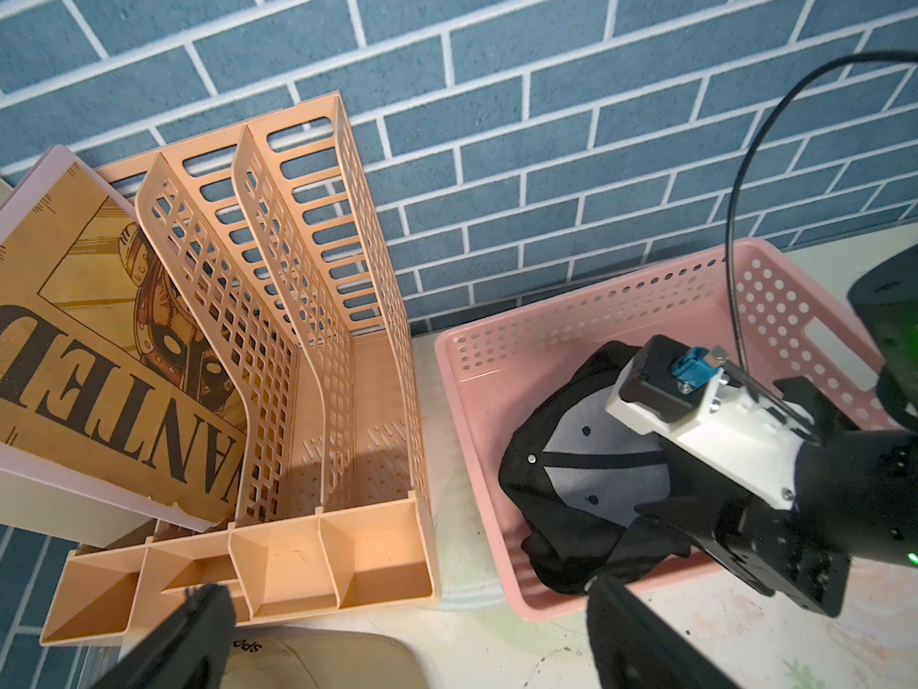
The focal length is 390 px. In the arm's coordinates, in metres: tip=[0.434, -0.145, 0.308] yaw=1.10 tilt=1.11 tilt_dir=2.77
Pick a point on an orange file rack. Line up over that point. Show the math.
Orange file rack: at (321, 329)
Going straight down, the gripper lands at: (473, 647)
Error right in the picture ≈ -0.131 m
Error up in the picture ≈ 0.259 m
Picture right, in the arm's axes = (cos(yaw), sin(yaw)) = (cos(1.10), sin(1.10)) = (0.454, 0.891)
Picture up, in the arm's axes = (-sin(yaw), cos(yaw)) = (-0.891, 0.454)
Move = error right × picture right + error up × picture up = -0.131 × (0.454, 0.891) + 0.259 × (-0.891, 0.454) = (-0.290, 0.001) m
Goal = tip + move = (0.434, -0.145) + (-0.290, 0.001) = (0.144, -0.144) m
Length of the move = √((-0.290)² + 0.001²) = 0.290 m
Lined up before the move (within 0.02 m)? 0.290 ≥ 0.02, so no
